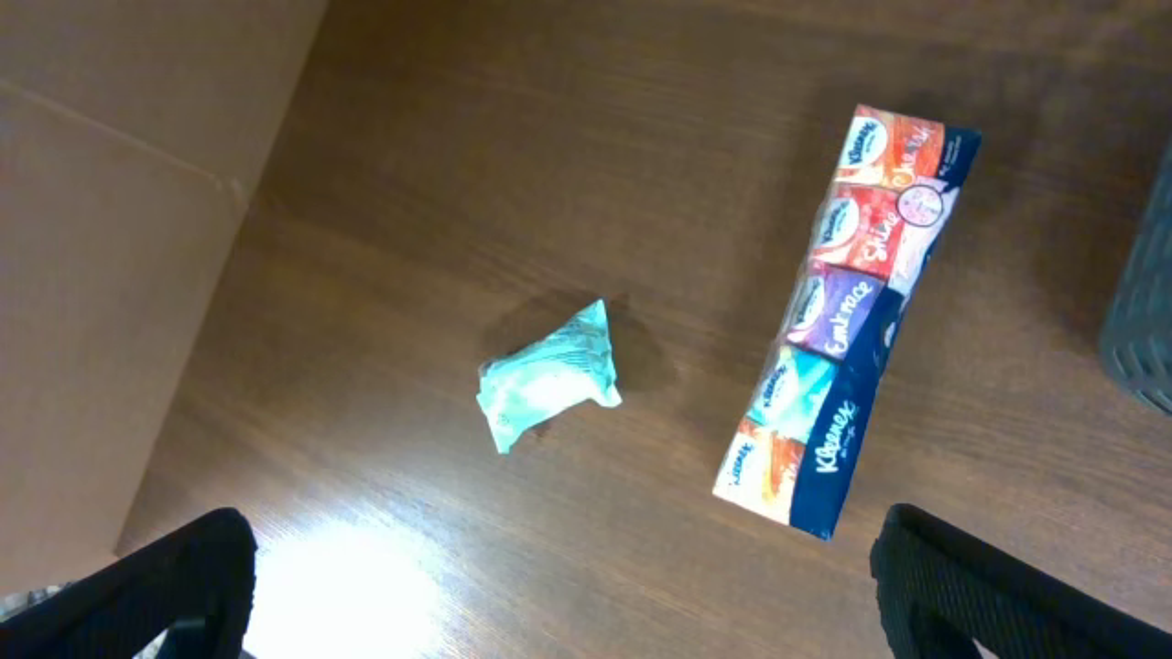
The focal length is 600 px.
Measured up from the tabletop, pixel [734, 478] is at 56mm.
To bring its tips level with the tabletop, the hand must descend 349mm.
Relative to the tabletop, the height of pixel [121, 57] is 149mm.
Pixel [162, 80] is 117mm above the tabletop.
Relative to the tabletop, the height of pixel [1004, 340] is 0mm.
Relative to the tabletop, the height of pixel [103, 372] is 71mm.
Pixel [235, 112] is 50mm above the tabletop.
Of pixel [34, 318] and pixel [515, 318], pixel [34, 318] is higher.
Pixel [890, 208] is 60mm above the tabletop.
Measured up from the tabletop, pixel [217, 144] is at 53mm.
